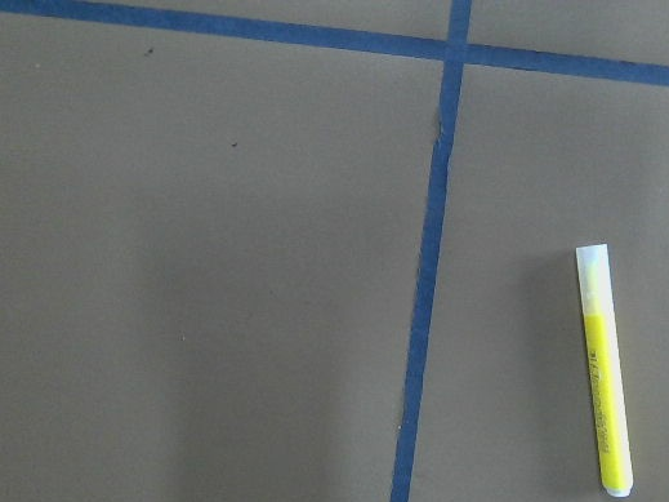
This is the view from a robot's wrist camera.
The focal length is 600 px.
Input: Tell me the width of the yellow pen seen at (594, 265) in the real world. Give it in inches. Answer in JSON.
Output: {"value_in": 0.6}
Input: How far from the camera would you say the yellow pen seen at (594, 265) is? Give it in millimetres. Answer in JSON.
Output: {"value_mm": 309}
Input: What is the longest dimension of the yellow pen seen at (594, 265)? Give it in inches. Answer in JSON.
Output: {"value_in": 5.3}
